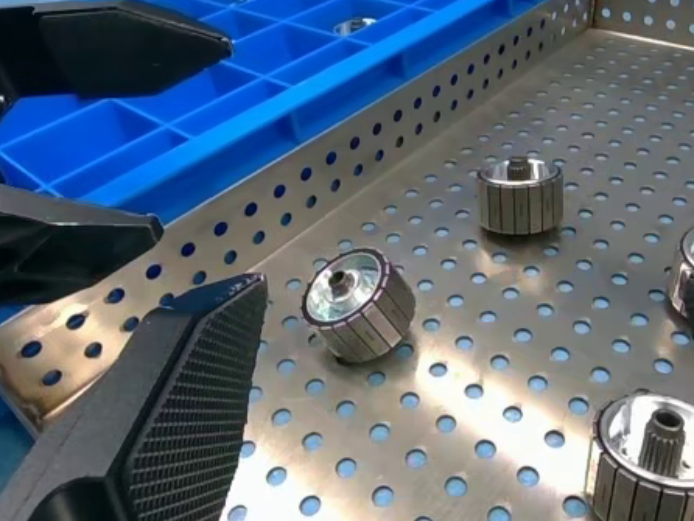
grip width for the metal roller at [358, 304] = 35 millimetres
